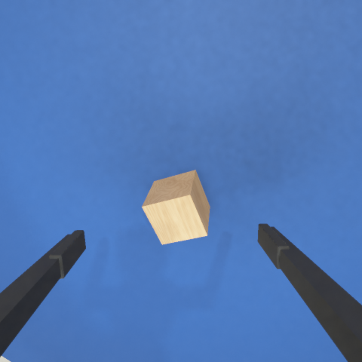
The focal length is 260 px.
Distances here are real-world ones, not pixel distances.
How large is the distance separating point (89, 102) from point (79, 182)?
2.63 inches

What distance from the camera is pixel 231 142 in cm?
17.2

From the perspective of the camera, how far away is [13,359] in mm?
389

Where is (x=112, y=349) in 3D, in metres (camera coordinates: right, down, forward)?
(-0.088, 0.218, 0.334)

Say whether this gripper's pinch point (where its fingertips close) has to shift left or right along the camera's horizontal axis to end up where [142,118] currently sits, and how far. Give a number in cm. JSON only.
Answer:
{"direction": "left", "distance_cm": 2.2}

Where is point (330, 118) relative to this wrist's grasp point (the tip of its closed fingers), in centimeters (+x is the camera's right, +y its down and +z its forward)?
(9.7, -6.8, 1.7)

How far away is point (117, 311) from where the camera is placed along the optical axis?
289 millimetres

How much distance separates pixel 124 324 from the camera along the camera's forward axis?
300 mm

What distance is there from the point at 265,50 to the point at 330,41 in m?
0.034

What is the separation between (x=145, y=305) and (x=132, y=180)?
6.13 inches

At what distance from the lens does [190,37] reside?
14.5 cm

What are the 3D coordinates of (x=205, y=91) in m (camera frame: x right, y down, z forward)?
(0.015, -0.056, 0.158)

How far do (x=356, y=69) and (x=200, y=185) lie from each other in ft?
0.385

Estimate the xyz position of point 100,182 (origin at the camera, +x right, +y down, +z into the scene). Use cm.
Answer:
(-6.4, 0.1, 20.5)

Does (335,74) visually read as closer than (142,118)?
Yes

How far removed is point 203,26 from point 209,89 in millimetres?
34

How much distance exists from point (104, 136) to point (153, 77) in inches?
2.20

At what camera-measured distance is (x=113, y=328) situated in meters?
0.309

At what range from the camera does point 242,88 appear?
154 millimetres

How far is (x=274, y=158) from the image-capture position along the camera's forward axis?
0.173 metres

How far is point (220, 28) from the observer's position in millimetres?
140

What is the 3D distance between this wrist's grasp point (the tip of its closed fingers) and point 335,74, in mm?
130
